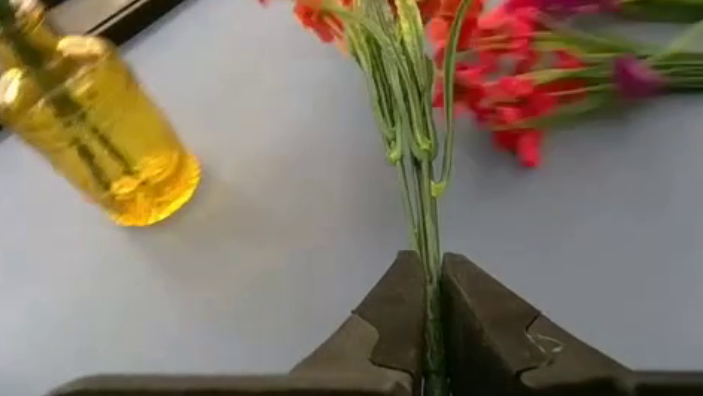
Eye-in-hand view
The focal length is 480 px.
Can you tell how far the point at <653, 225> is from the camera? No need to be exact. 23 cm
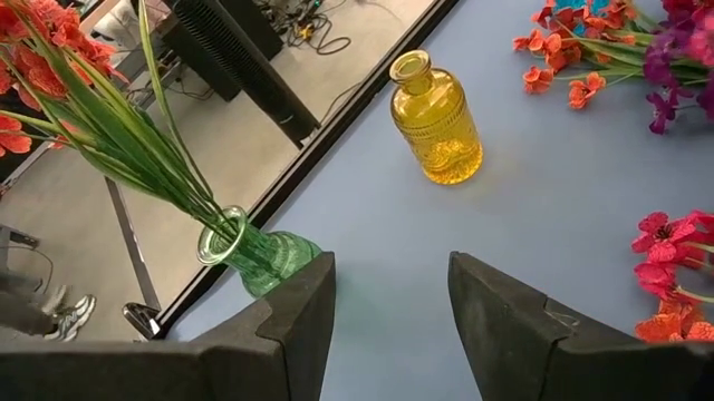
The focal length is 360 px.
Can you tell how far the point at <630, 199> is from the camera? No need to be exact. 28 cm
